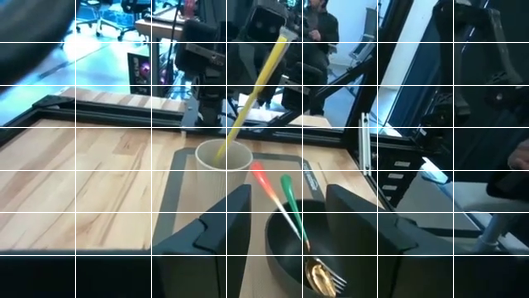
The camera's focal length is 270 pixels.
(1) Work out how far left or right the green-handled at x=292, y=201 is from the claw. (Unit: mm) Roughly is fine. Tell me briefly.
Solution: Approximately 25 millimeters to the right.
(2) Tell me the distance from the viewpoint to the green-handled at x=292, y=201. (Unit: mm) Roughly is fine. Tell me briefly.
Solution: The depth is 377 millimeters.
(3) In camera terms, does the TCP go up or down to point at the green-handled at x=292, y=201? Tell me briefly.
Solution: Go down.
